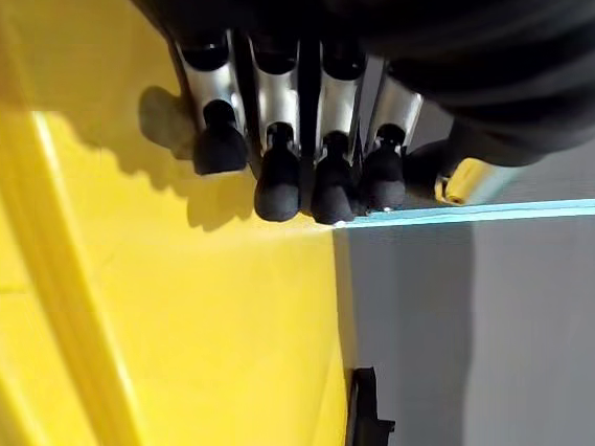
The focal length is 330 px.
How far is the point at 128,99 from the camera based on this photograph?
0.07 m

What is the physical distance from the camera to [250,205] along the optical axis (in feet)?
0.46

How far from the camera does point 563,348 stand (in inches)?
26.23

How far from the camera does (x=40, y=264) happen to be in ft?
0.21

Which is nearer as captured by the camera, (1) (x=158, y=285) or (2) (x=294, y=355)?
(1) (x=158, y=285)

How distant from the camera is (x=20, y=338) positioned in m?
0.06

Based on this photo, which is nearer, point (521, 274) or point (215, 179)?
point (215, 179)

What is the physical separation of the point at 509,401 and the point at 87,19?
93.5 centimetres

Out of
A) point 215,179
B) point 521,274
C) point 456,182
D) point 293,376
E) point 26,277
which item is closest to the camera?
point 26,277

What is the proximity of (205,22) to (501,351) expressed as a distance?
84.2cm

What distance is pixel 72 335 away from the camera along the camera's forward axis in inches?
2.74

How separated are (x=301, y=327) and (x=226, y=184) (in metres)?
0.13

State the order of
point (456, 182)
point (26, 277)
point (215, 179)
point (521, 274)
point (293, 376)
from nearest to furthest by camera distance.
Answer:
point (26, 277) → point (456, 182) → point (215, 179) → point (293, 376) → point (521, 274)

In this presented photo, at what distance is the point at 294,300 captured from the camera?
0.20 metres

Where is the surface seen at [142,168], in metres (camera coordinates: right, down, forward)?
(-0.037, -0.013, 0.080)

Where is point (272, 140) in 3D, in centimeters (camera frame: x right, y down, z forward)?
(-0.8, -2.5, 10.2)

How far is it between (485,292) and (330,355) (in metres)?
0.53

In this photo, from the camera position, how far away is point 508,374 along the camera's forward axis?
2.277 ft

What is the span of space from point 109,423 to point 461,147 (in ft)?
0.35

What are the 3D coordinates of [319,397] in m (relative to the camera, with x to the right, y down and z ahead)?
(0.017, 0.138, 0.250)

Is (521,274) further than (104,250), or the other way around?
(521,274)

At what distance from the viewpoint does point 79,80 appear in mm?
65

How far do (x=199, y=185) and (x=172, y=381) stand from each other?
0.06m
